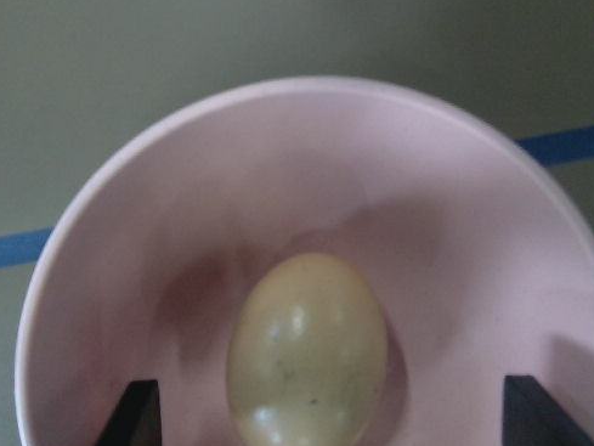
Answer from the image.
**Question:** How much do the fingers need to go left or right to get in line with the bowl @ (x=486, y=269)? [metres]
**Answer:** right by 0.04m

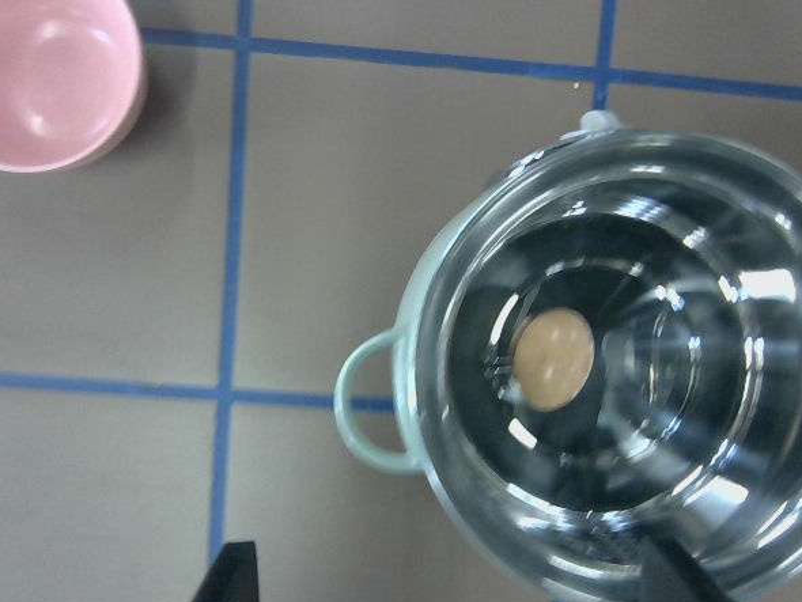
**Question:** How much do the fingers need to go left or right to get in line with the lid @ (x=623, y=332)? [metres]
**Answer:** right by 0.13m

